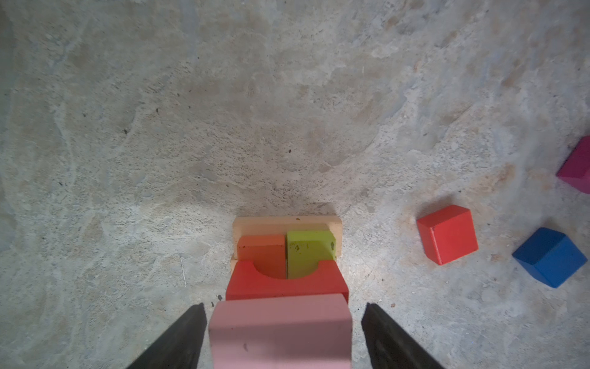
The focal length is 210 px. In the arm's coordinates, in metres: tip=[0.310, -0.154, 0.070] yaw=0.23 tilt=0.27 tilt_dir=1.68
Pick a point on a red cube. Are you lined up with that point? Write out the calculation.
Red cube: pixel (445, 228)
Spot straight below the gripper: (284, 315)
Gap right in the image ≈ 0.112 m
Gap up in the image ≈ 0.020 m
Image right, in the arm's axes = (cos(yaw), sin(yaw)) = (cos(0.23), sin(0.23)) = (0.974, 0.228)
Image up, in the arm's axes = (-sin(yaw), cos(yaw)) = (-0.228, 0.974)
Move = gap right · image right + gap up · image up = 0.112 · (0.974, 0.228) + 0.020 · (-0.228, 0.974) = (0.105, 0.045) m
Target = tip + move = (0.310, -0.154) + (0.105, 0.045) = (0.415, -0.109) m
Length of the move = √(0.105² + 0.045²) = 0.114 m
Lined up (within 0.02 m)? 0.114 ≥ 0.02, so no
